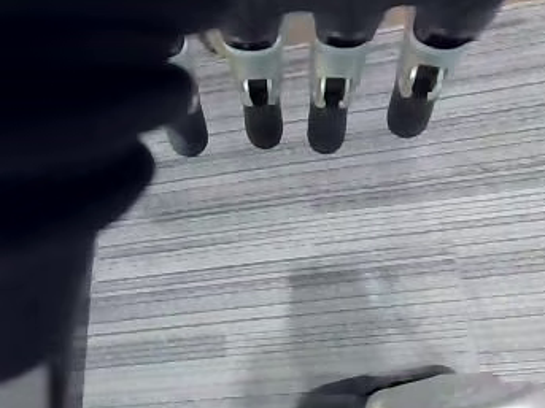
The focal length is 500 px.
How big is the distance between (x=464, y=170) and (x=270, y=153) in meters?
0.239

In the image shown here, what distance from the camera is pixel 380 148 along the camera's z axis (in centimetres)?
63.4

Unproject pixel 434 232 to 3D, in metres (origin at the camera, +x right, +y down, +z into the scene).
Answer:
(0.189, 0.033, 0.595)

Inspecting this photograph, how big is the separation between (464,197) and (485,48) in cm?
20.3

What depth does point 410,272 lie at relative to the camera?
591 millimetres

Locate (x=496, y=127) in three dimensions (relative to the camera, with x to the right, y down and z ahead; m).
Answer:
(0.273, -0.094, 0.616)

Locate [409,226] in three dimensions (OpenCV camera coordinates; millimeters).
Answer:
(162, 26, 602)

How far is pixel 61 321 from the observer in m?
0.063

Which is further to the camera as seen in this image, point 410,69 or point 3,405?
point 410,69

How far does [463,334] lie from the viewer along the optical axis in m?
0.568

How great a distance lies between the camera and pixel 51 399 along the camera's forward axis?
6.7 centimetres

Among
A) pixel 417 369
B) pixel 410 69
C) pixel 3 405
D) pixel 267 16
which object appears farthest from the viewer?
pixel 417 369

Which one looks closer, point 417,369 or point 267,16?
point 267,16

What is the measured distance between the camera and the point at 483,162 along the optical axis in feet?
2.006

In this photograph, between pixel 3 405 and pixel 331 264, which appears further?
pixel 331 264

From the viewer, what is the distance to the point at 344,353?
1.888ft

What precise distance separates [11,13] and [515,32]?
0.714 meters

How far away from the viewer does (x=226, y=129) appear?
666 millimetres

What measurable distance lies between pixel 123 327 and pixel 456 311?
38.8 centimetres

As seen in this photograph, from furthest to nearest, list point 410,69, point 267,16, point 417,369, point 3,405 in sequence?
point 417,369, point 410,69, point 267,16, point 3,405

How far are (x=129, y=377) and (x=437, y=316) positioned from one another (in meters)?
0.361

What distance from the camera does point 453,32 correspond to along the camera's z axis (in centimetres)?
12.6

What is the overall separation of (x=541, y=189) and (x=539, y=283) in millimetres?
108
